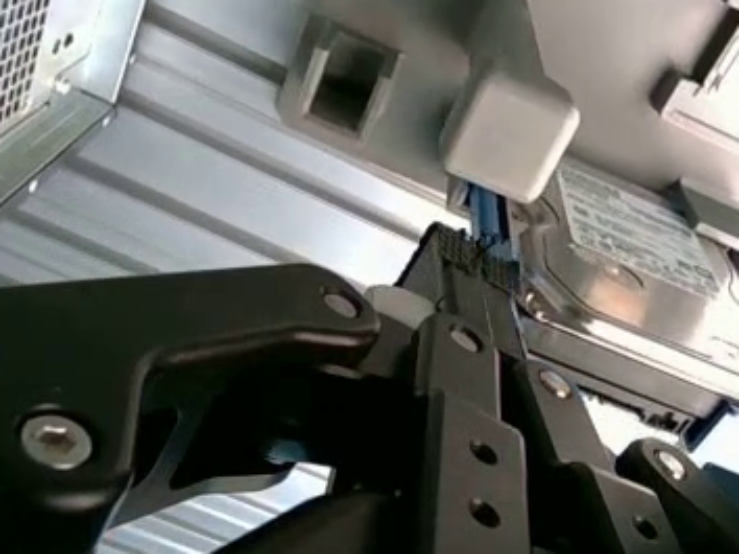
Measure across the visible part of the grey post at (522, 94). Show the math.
True size ≈ 3.0 cm
Opposite edges: (465, 77), (579, 111)
Size in pixels = √((579 − 465)² + (111 − 77)²) = 119 px
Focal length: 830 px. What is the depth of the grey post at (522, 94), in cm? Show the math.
Distance = focal length × true size ÷ size in pixels = 830 × 3.0 ÷ 119 = 20.9 cm
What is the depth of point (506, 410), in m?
0.12
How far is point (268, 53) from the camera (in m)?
0.34
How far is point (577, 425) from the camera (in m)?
0.12
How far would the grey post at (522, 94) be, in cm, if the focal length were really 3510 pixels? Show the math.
Distance = focal length × true size ÷ size in pixels = 3510 × 3.0 ÷ 119 = 88.5 cm
